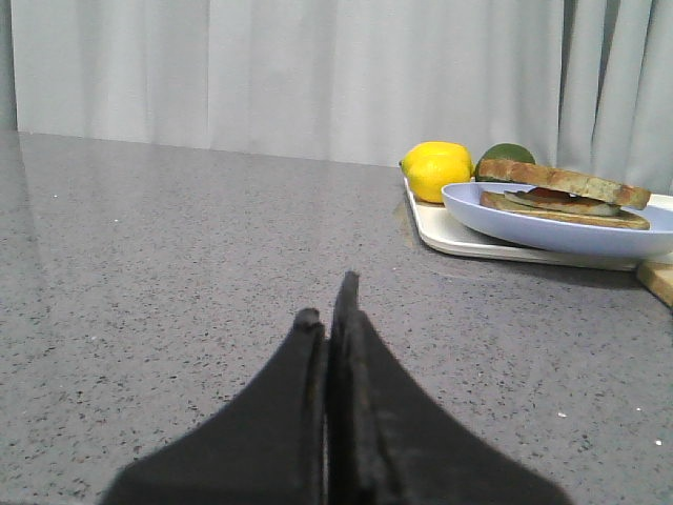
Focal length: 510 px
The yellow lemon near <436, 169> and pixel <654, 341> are 29.1 cm apart.
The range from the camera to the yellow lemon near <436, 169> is 57.7 cm.
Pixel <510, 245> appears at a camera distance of 46.8 cm.
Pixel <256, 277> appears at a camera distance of 38.3 cm.
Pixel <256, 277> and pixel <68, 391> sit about 15.6 cm from each other.
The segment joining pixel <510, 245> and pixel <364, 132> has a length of 36.4 cm.
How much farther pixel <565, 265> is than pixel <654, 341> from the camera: 11.0 cm.
